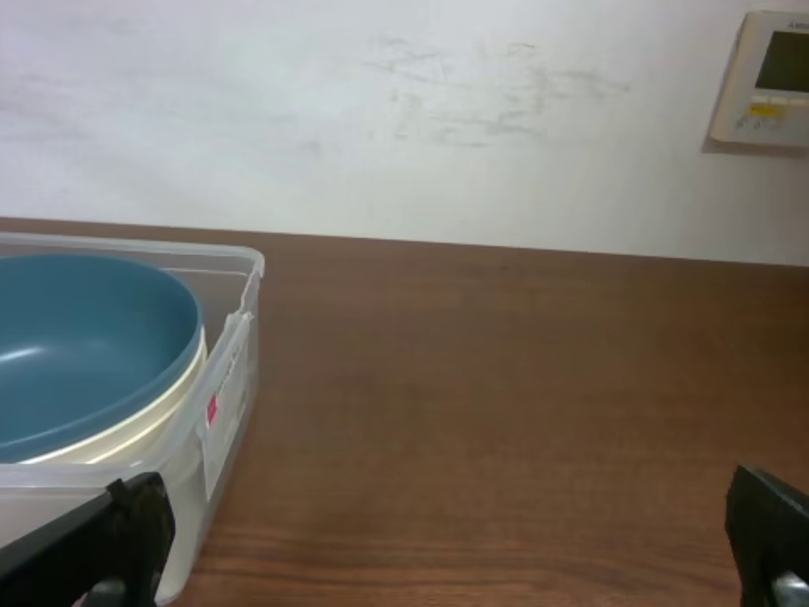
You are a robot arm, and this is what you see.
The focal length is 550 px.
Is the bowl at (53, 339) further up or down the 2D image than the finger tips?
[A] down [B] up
[B]

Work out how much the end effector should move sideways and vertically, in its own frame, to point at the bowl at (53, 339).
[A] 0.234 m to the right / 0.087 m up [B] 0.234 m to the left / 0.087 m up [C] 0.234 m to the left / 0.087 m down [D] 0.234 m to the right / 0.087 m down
[C]

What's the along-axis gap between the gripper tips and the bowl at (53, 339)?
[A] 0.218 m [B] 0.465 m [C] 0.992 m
[A]

